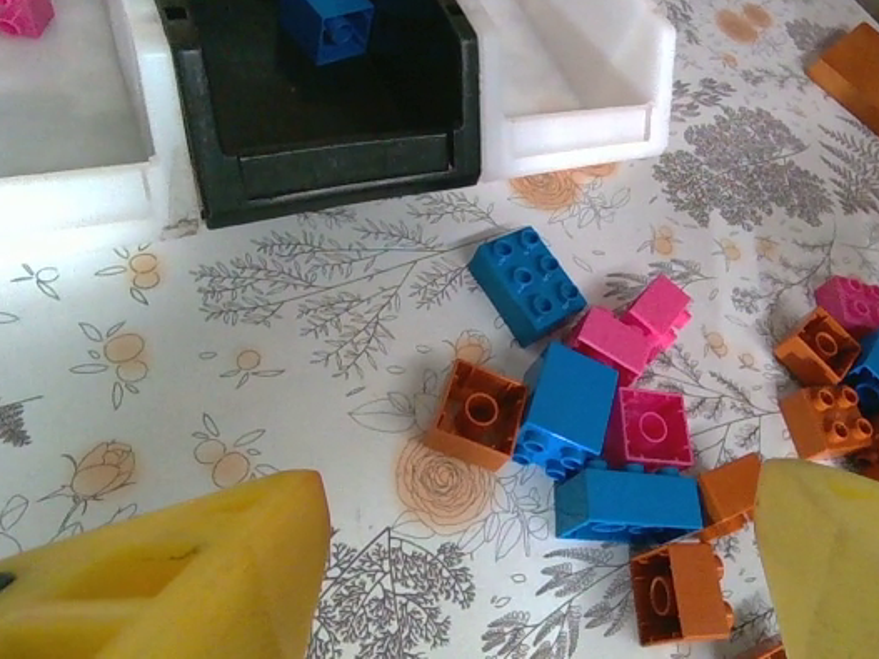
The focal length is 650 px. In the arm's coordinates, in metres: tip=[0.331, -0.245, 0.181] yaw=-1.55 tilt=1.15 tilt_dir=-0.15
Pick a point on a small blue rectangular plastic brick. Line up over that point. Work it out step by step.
Small blue rectangular plastic brick: pixel (532, 292)
Going straight down, the gripper lands at: (371, 646)
Error right in the image: about 0.050 m
Error up in the image: about 0.138 m
Image right, in the arm's axes = (cos(yaw), sin(yaw)) = (cos(-1.55), sin(-1.55)) = (0.021, -1.000)
Image up, in the arm's axes = (-sin(yaw), cos(yaw)) = (1.000, 0.021)
Move = error right * image right + error up * image up = 0.050 * (0.021, -1.000) + 0.138 * (1.000, 0.021) = (0.139, -0.047) m
Target = tip + move = (0.331, -0.245) + (0.139, -0.047) = (0.470, -0.292) m
Length of the move = sqrt(0.139^2 + (-0.047)^2) = 0.147 m
Lined up to begin with (within 0.02 m)? 0.147 >= 0.02, so no
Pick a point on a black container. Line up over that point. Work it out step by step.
Black container: pixel (251, 150)
Going straight down, the gripper lands at: (371, 646)
Error right in the image: about -0.076 m
Error up in the image: about 0.157 m
Image right, in the arm's axes = (cos(yaw), sin(yaw)) = (cos(-1.55), sin(-1.55)) = (0.021, -1.000)
Image up, in the arm's axes = (-sin(yaw), cos(yaw)) = (1.000, 0.021)
Move = error right * image right + error up * image up = -0.076 * (0.021, -1.000) + 0.157 * (1.000, 0.021) = (0.155, 0.079) m
Target = tip + move = (0.331, -0.245) + (0.155, 0.079) = (0.486, -0.166) m
Length of the move = sqrt(0.155^2 + 0.079^2) = 0.174 m
Lined up to begin with (within 0.02 m)? 0.174 >= 0.02, so no
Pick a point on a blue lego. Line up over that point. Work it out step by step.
Blue lego: pixel (629, 504)
Going straight down, the gripper lands at: (371, 646)
Error right in the image: about 0.084 m
Error up in the image: about 0.045 m
Image right, in the arm's axes = (cos(yaw), sin(yaw)) = (cos(-1.55), sin(-1.55)) = (0.021, -1.000)
Image up, in the arm's axes = (-sin(yaw), cos(yaw)) = (1.000, 0.021)
Move = error right * image right + error up * image up = 0.084 * (0.021, -1.000) + 0.045 * (1.000, 0.021) = (0.047, -0.083) m
Target = tip + move = (0.331, -0.245) + (0.047, -0.083) = (0.378, -0.328) m
Length of the move = sqrt(0.047^2 + (-0.083)^2) = 0.095 m
Lined up to begin with (within 0.02 m)? 0.095 >= 0.02, so no
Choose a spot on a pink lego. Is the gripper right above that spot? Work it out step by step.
Pink lego: pixel (20, 7)
Going straight down, the gripper lands at: (371, 646)
Error right in the image: about -0.189 m
Error up in the image: about 0.230 m
Image right, in the arm's axes = (cos(yaw), sin(yaw)) = (cos(-1.55), sin(-1.55)) = (0.021, -1.000)
Image up, in the arm's axes = (-sin(yaw), cos(yaw)) = (1.000, 0.021)
Move = error right * image right + error up * image up = -0.189 * (0.021, -1.000) + 0.230 * (1.000, 0.021) = (0.226, 0.194) m
Target = tip + move = (0.331, -0.245) + (0.226, 0.194) = (0.557, -0.051) m
Length of the move = sqrt(0.226^2 + 0.194^2) = 0.298 m
Lined up (within 0.02 m)? 0.298 >= 0.02, so no
